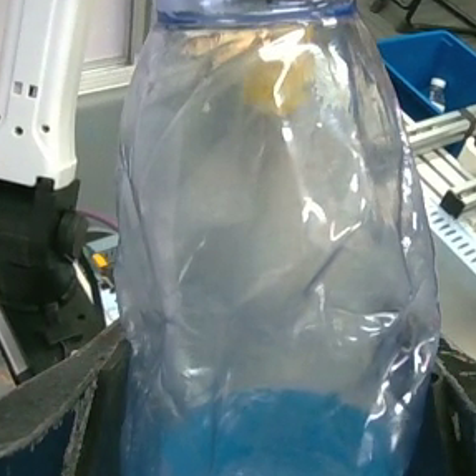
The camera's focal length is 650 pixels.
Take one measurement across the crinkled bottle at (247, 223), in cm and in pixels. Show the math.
True span ≈ 4.3 cm
Endpoints: (120, 223), (428, 223)
Apparent span = 428 − 120 = 308 px
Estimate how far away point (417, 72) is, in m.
1.82
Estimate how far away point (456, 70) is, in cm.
181.7
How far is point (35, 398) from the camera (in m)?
0.08
